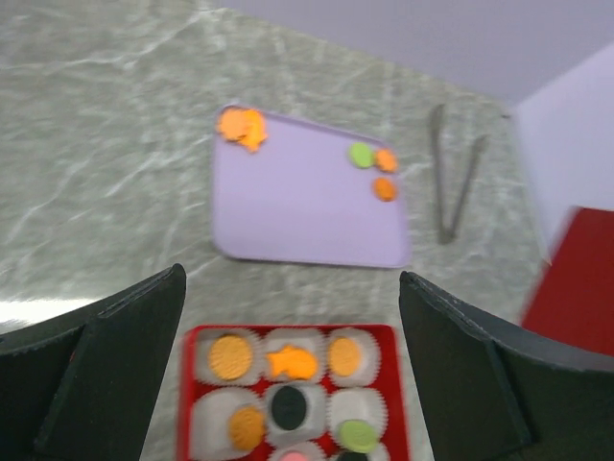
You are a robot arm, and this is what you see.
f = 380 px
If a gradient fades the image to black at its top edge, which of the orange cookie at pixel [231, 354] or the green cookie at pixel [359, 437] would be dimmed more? the orange cookie
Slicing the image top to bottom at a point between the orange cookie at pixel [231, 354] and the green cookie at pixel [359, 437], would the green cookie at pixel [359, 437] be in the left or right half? right
